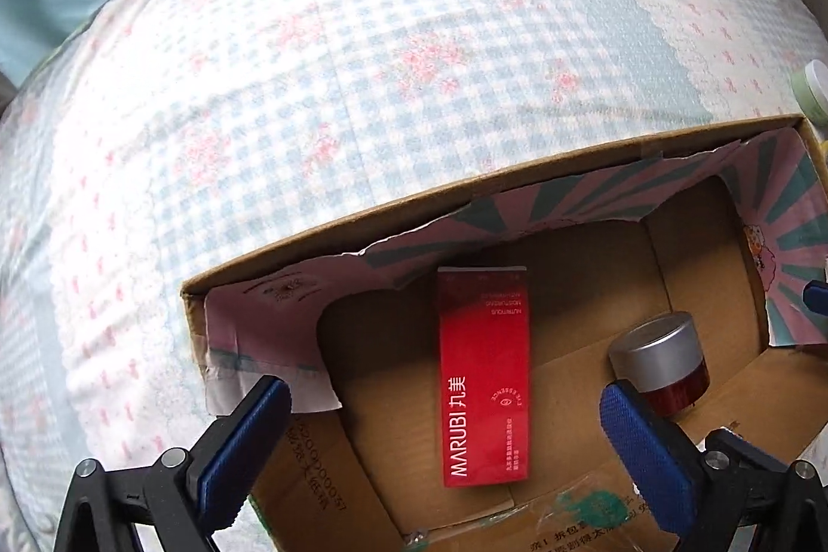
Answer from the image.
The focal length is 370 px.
Which side border of the image, left or right, has more space between it and the silver-lidded jar? Answer: left
With sorted(objs, key=lambda o: -o.x), would the silver-lidded jar appear before or after a detection at the image's centre column? Answer: before
